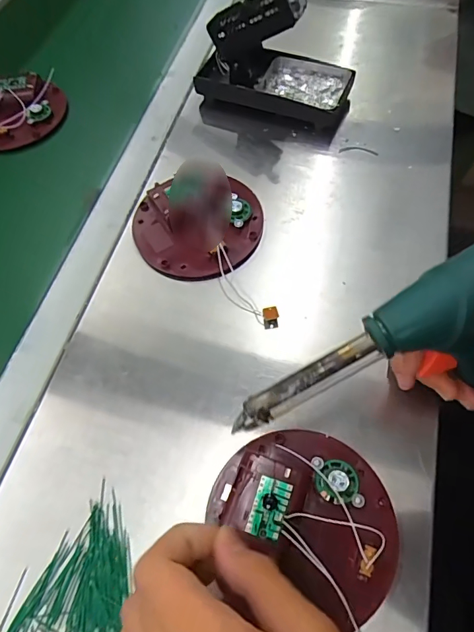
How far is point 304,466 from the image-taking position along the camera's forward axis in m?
0.278

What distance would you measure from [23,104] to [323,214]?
1.204 feet

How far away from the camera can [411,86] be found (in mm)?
582

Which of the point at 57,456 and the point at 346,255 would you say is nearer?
the point at 57,456

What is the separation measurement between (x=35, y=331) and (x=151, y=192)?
16.7 centimetres

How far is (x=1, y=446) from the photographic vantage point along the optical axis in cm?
31.9

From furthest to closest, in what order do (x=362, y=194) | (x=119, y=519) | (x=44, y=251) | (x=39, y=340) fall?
(x=44, y=251)
(x=362, y=194)
(x=39, y=340)
(x=119, y=519)

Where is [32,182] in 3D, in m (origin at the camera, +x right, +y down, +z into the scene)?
(-0.548, -0.359, 1.133)

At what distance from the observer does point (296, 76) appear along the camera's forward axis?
1.592ft

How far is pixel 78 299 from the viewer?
374 mm

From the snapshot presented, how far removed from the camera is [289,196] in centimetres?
41.8

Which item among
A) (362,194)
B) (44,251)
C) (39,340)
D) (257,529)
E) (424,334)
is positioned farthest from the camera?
(44,251)

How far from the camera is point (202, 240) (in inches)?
15.17

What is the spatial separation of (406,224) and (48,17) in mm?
990

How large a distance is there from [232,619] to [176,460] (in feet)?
0.471

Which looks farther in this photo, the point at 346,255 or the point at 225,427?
the point at 346,255

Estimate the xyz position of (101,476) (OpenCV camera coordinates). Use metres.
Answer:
(-0.097, 0.115, 0.303)

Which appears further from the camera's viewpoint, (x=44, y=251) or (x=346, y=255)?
(x=44, y=251)

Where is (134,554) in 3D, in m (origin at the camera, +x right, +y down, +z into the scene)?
(-0.067, 0.156, 0.276)

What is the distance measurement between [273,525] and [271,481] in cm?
2.6

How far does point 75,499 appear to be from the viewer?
0.975ft

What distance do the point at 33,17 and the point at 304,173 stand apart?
2.953 feet

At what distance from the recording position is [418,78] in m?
0.575
